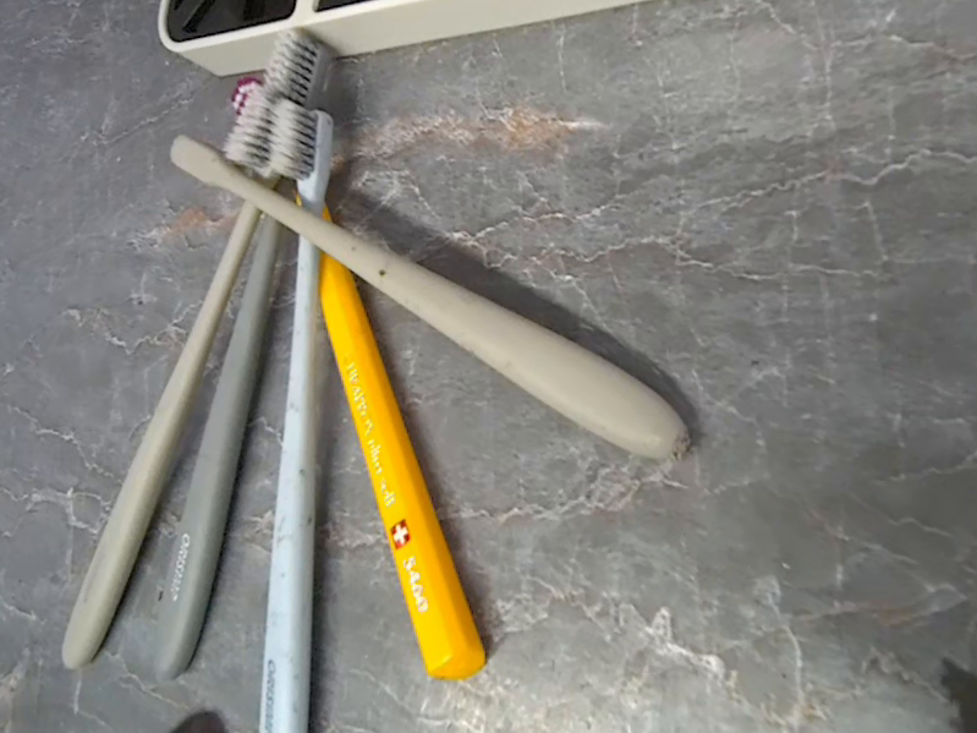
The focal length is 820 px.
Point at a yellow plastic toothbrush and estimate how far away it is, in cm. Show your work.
Location: (410, 519)
Opposite edges: (322, 261), (461, 677)
Size in the image = √((461 - 322)² + (677 - 261)²) = 439 px
Real size ≈ 11.3 cm
Depth = focal length × real size / size in the image = 820 × 11.3 / 439 = 21.1 cm
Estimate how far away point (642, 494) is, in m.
0.188
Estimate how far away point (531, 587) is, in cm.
19.7
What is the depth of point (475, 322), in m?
0.203
